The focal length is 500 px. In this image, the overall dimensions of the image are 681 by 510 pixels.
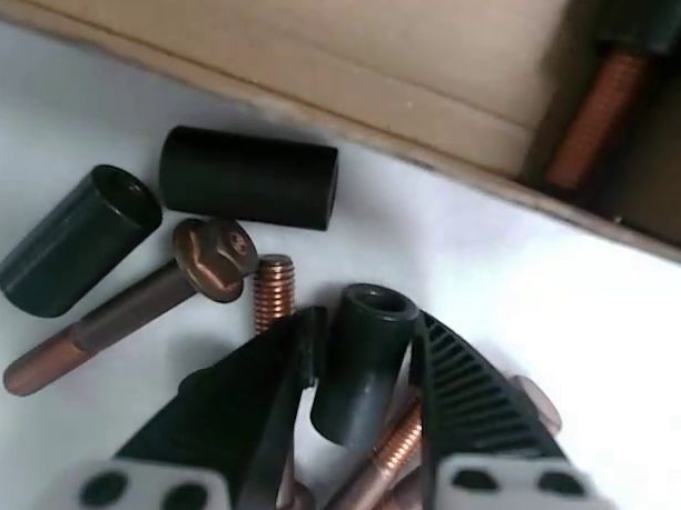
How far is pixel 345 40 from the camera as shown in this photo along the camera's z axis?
0.342ft

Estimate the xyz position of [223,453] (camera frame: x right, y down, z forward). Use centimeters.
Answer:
(-2.0, 3.4, 8.6)

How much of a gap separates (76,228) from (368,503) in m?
0.10

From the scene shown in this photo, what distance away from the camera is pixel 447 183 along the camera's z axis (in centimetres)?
11.1

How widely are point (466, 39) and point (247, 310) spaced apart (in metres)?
0.08

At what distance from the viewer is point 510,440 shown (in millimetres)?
86

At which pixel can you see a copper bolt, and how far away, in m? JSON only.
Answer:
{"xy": [158, 299], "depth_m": 0.118}

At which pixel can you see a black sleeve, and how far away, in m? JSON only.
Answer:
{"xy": [359, 376], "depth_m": 0.115}

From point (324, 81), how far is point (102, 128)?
0.05 metres

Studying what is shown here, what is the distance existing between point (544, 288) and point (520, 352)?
0.02 m

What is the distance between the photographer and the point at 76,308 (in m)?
0.13

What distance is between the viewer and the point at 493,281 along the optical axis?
115 millimetres

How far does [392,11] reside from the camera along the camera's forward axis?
10.2 cm

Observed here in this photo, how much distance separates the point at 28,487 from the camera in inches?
6.03

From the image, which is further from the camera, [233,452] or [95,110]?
[95,110]

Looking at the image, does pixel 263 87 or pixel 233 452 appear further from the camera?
pixel 263 87

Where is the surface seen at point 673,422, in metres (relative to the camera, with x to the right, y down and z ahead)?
(0.084, 0.042, 0.124)

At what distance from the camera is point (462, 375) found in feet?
0.34

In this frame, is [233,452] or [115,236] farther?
[115,236]

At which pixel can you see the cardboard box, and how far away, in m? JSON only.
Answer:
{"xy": [325, 43], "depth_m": 0.105}
